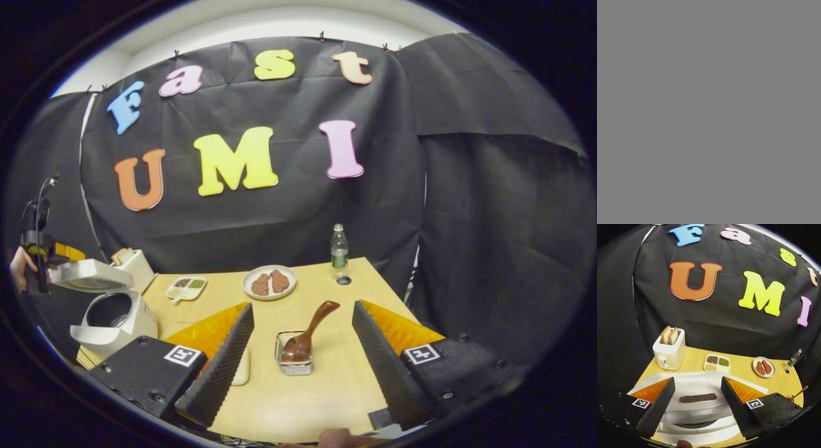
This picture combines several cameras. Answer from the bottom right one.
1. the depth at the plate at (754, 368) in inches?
20.6
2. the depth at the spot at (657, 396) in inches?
3.0
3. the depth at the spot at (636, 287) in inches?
17.3
